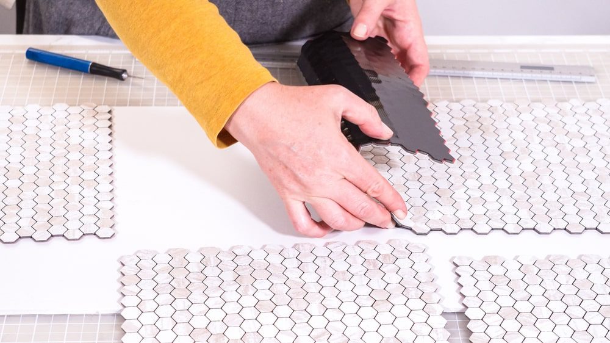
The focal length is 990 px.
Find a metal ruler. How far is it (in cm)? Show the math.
Position in the image: (452, 66)
Edge pixels: (254, 54), (593, 76)
Span in the image = √((593 - 254)² + (76 - 54)²) = 340 px
Real span ≈ 32.9 cm
Distance from the camera = focal length · real span / span in the image = 990 · 32.9 / 340 = 95.8 cm
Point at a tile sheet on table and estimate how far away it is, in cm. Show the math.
Position in the image: (283, 293)
Edge pixels: (122, 293), (437, 293)
Span in the image = 437 - 122 = 315 px
Real span ≈ 24.0 cm
Distance from the camera = focal length · real span / span in the image = 990 · 24.0 / 315 = 75.4 cm
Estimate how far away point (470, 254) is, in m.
0.802
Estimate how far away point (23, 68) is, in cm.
93.8
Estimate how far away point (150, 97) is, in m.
0.919
